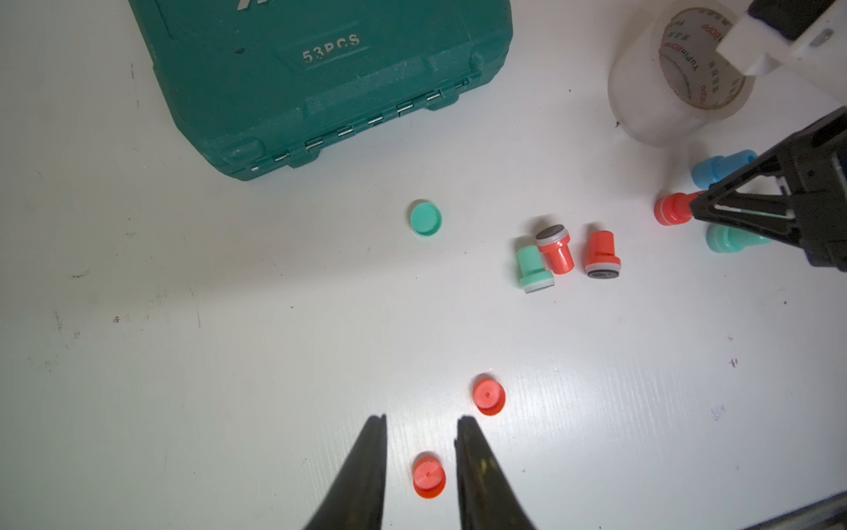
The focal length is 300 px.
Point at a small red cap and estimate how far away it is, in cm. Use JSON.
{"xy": [489, 394], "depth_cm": 24.6}
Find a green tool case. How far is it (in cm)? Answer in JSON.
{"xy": [280, 76], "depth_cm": 19.3}
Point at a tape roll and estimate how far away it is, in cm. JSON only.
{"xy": [666, 104], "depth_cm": 23.9}
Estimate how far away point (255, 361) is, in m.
0.231
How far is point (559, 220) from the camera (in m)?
0.265
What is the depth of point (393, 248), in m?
0.247
